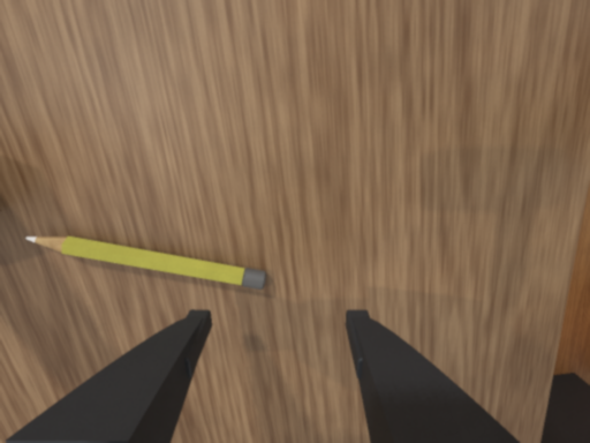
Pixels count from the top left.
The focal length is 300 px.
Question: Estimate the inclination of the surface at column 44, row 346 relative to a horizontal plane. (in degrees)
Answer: 0

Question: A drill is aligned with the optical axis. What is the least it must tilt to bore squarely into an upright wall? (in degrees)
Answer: 73

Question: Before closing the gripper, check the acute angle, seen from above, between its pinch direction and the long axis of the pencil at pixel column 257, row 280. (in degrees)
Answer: 13

